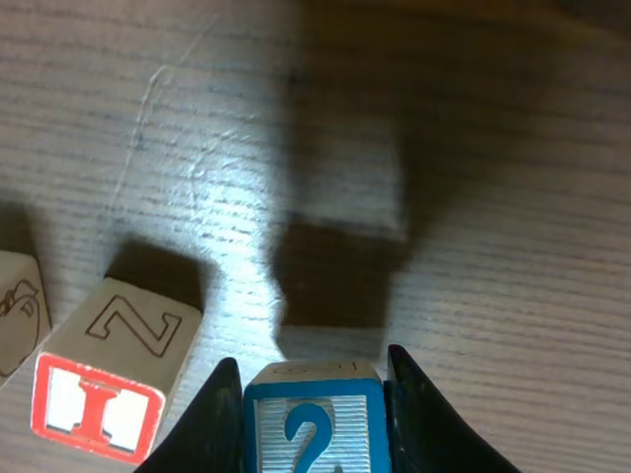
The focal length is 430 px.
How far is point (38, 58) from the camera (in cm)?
9.3
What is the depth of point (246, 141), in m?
0.10
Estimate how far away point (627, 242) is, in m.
0.10
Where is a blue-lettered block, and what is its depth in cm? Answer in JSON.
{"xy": [314, 413], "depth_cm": 8.3}
